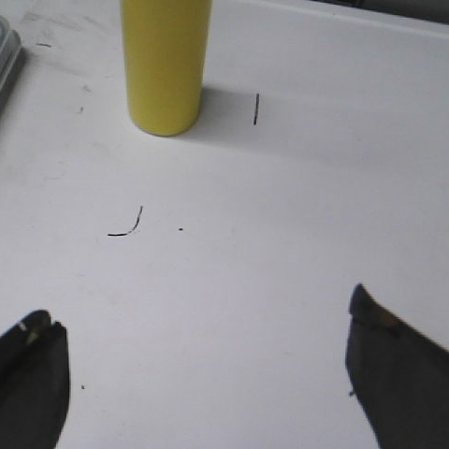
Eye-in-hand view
- What's the offset between my fingertips and the cup at 166,32, per axis of my own frame (centimeters)?
= 2.4 to the left; 7.6 up; 22.7 forward
